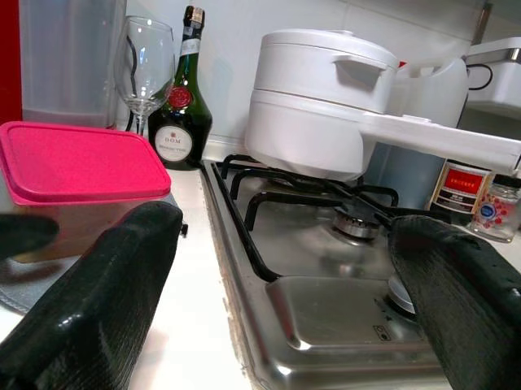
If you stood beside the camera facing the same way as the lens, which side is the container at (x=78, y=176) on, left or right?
Left.
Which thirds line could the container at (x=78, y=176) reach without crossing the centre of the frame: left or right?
Left.
